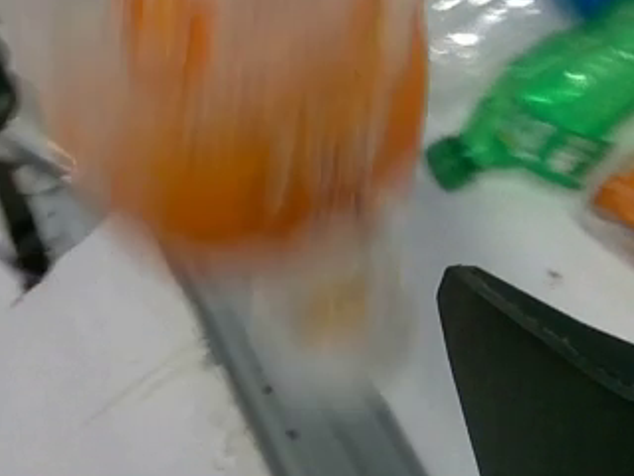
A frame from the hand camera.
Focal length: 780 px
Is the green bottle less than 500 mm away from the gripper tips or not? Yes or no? yes
